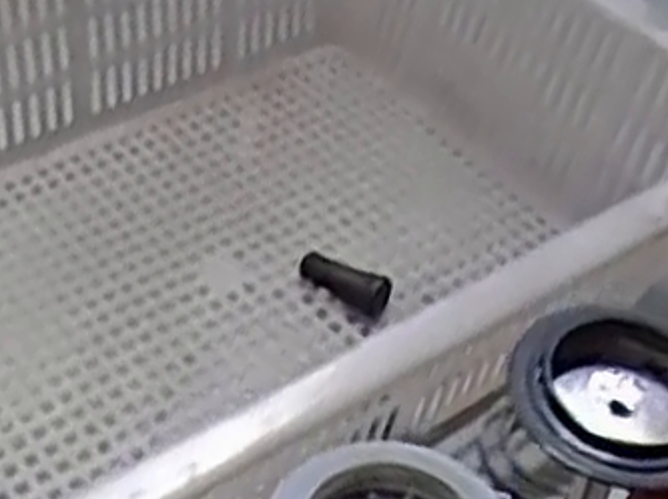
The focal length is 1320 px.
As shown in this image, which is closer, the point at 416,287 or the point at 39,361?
the point at 39,361

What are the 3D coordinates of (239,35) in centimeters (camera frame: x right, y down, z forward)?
(-6.2, -14.1, 86.0)

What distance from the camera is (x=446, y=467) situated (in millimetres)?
442

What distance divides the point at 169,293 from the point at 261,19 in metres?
0.221

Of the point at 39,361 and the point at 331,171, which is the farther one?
the point at 331,171

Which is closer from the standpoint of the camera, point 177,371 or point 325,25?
point 177,371

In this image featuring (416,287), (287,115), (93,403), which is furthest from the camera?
(287,115)

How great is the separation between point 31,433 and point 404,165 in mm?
284

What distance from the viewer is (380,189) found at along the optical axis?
0.784 metres

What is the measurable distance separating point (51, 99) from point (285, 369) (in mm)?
229

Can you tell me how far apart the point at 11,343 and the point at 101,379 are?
5.3 cm

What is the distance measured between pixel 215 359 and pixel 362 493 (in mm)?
256

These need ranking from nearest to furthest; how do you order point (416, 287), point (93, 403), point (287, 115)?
1. point (93, 403)
2. point (416, 287)
3. point (287, 115)

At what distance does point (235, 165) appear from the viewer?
79.5 centimetres

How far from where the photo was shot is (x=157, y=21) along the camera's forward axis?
0.814m

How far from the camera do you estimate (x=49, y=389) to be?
66.9 centimetres

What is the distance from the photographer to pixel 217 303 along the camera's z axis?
0.727 metres

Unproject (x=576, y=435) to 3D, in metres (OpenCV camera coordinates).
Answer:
(0.083, 0.064, 0.459)

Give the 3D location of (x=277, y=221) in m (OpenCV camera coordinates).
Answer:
(-0.033, -0.016, 0.769)

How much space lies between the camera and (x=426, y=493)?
0.451 metres

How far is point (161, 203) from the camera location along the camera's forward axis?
77.5 cm

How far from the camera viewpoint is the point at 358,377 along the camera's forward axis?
53.7 centimetres

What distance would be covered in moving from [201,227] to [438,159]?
0.151 meters
